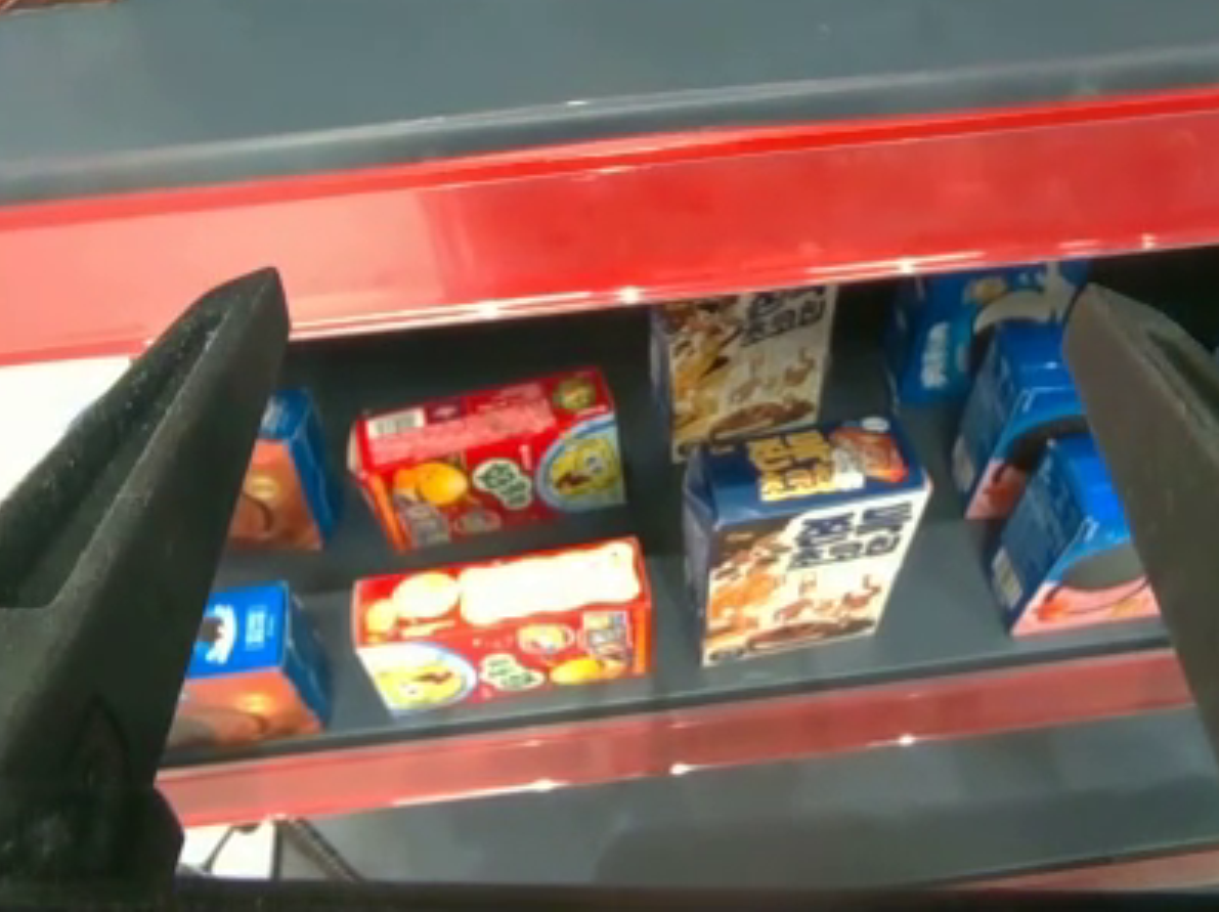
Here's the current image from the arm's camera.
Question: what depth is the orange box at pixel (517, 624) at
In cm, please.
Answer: 52.6cm

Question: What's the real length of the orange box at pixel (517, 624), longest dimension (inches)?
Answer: 6.1in

